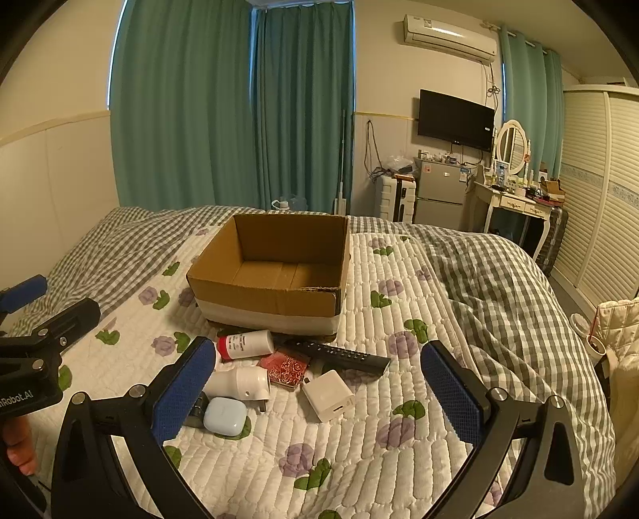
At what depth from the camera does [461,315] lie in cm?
31.1

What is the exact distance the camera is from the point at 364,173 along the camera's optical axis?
213.2 cm

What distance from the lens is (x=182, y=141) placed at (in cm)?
117.1

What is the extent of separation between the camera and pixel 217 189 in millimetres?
1634

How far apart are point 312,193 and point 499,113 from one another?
2.08 metres

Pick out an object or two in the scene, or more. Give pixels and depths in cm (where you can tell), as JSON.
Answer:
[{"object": "white charger cube", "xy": [328, 395], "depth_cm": 26.6}, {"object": "empty cardboard box", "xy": [276, 294], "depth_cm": 30.1}, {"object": "pale blue earbud case", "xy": [225, 415], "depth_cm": 23.3}, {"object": "cream cushion", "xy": [619, 339]}, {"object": "red cap", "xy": [223, 347], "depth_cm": 32.5}, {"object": "black remote", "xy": [340, 354], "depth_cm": 31.6}]

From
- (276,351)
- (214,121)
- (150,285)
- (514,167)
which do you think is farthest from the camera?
(514,167)

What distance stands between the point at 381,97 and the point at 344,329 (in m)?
2.18

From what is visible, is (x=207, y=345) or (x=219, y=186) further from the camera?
(x=219, y=186)

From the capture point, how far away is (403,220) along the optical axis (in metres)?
1.85

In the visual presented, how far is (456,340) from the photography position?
276mm

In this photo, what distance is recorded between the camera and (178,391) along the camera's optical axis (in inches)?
2.66

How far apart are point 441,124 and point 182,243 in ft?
7.12

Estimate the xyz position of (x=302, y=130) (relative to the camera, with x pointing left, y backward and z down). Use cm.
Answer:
(15.7, -206.5, -130.2)

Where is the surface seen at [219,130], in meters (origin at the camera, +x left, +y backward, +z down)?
(0.731, -1.495, -1.011)

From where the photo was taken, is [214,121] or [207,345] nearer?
[207,345]

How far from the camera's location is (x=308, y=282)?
18.28 inches

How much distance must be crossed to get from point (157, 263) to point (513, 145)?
2657mm
